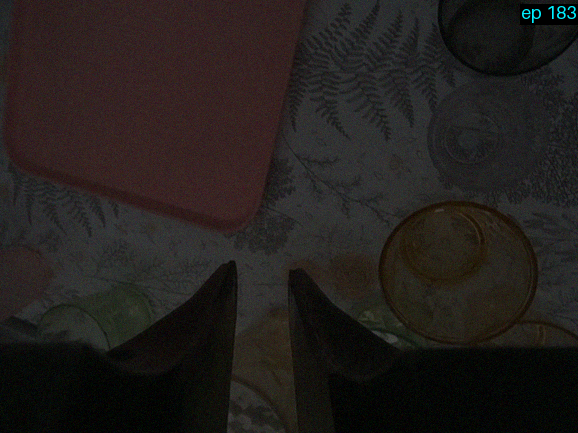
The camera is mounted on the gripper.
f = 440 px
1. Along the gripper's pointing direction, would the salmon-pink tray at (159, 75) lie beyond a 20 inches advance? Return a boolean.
False
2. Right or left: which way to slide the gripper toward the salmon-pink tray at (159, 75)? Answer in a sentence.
The side of the gripper that the salmon-pink tray at (159, 75) is on is the left.
